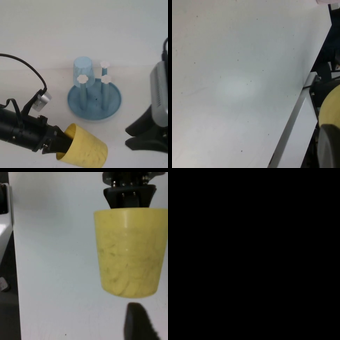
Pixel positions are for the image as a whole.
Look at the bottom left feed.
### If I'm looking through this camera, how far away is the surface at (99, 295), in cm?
about 40.1 centimeters

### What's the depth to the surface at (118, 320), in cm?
about 38.2 centimeters

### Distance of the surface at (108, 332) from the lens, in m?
about 0.374 meters

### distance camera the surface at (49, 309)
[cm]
about 39.1 centimeters

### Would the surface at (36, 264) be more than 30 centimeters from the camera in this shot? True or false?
true

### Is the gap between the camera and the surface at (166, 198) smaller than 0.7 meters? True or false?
true

